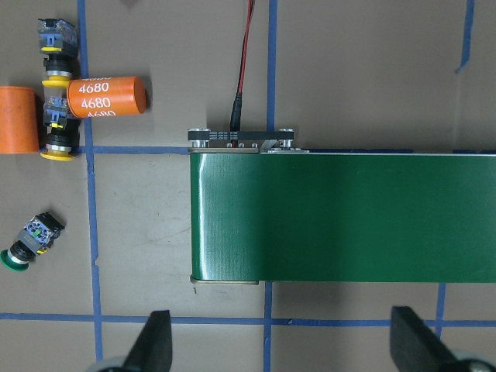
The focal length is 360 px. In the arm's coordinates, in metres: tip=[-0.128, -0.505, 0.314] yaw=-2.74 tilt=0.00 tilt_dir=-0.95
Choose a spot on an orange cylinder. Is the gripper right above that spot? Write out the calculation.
Orange cylinder: pixel (108, 97)
Where the gripper would land: (263, 213)
Gap right in the image ≈ -0.180 m
Gap up in the image ≈ 0.137 m
Image right, in the arm's axes = (cos(yaw), sin(yaw)) = (cos(-2.74), sin(-2.74)) = (-0.920, -0.391)
Image up, in the arm's axes = (-sin(yaw), cos(yaw)) = (0.391, -0.920)
Move = gap right · image right + gap up · image up = -0.180 · (-0.920, -0.391) + 0.137 · (0.391, -0.920) = (0.219, -0.056) m
New position = tip + move = (-0.128, -0.505) + (0.219, -0.056) = (0.091, -0.561) m
Distance to move = √(0.219² + (-0.056)²) = 0.226 m
Lined up (within 0.02 m)? 0.226 ≥ 0.02, so no
